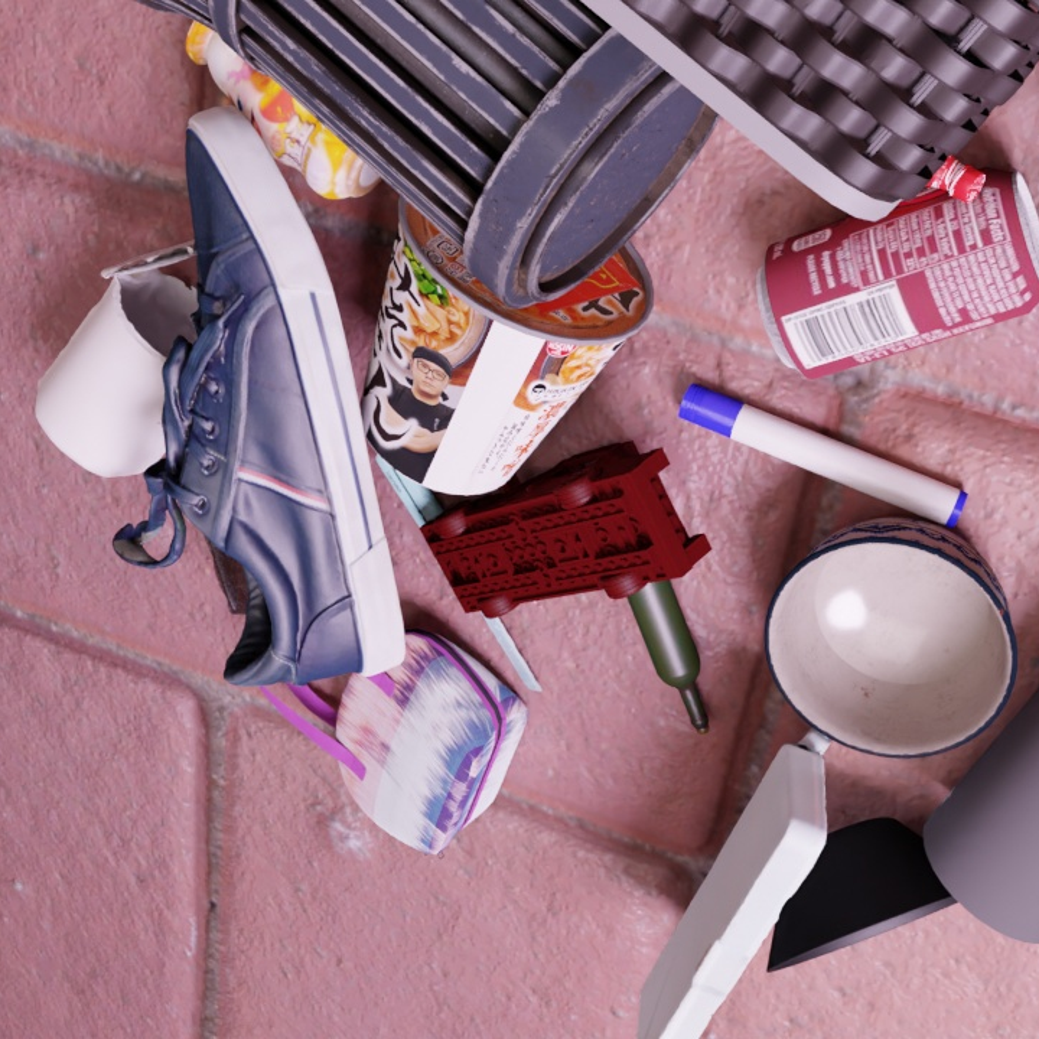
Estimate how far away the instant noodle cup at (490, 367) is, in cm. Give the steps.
Edges: (459, 244), (415, 481)
Actual span ≈ 11.5 cm
Apparent span = sqrt((459 - 415)^2 + (481 - 244)^2) = 241 px
Focal length ≈ 1320 px
Depth = focal length * actual span / apparent span = 1320 * 11.5 / 241 = 63.0 cm
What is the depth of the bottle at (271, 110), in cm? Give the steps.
Edges: (185, 38), (363, 196)
Actual span ≈ 11.5 cm
Apparent span = sqrt((363 - 185)^2 + (196 - 38)^2) = 238 px
Depth = focal length * actual span / apparent span = 1320 * 11.5 / 238 = 63.8 cm
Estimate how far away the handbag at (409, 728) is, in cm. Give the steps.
Edges: (291, 686), (435, 853)
Actual span ≈ 13.1 cm
Apparent span = sqrt((435 - 291)^2 + (853 - 686)^2) = 221 px
Depth = focal length * actual span / apparent span = 1320 * 13.1 / 221 = 78.2 cm
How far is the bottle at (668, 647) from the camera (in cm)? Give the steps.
Edges: (645, 584), (704, 732)
Actual span ≈ 8.5 cm
Apparent span = sqrt((704 - 645)^2 + (732 - 584)^2) = 159 px
Depth = focal length * actual span / apparent span = 1320 * 8.5 / 159 = 70.6 cm
